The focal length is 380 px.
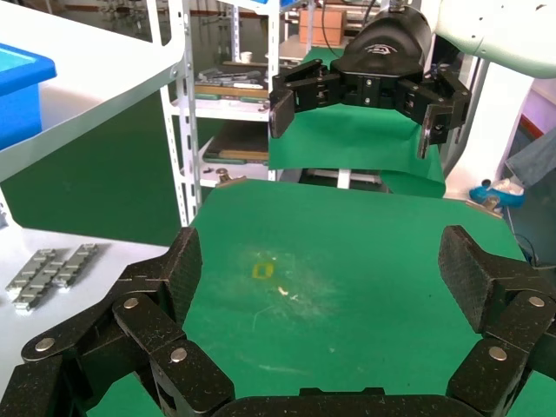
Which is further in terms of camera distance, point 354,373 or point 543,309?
point 354,373

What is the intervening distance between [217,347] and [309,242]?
24.3 cm

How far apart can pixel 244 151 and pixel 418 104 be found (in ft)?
5.005

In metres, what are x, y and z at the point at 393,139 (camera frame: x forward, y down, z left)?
(1.301, -0.240, -0.404)

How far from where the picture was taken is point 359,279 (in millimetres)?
574

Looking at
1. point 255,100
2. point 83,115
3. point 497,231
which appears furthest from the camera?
point 255,100

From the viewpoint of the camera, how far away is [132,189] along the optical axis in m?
2.215

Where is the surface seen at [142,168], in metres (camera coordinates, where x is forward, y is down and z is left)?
(2.429, -0.256, 0.852)

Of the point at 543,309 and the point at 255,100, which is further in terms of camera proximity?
the point at 255,100

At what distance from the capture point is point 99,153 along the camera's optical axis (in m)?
2.571

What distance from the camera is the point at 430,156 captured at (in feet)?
4.168

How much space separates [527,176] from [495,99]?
372 mm

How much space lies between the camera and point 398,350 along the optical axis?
18.58 inches

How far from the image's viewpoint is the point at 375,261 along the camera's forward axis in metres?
0.607

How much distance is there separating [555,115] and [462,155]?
171.8 cm

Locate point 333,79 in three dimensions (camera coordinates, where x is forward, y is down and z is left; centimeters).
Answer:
(31.0, -10.6, -4.6)

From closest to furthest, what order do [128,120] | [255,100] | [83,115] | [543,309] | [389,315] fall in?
[543,309] < [83,115] < [389,315] < [255,100] < [128,120]

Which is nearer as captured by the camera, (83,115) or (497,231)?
(83,115)

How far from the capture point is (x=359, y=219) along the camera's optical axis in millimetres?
702

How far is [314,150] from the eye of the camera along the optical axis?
1.364 m

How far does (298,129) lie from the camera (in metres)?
1.326

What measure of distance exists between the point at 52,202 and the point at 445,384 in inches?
86.30

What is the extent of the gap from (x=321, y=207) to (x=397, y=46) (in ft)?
1.382
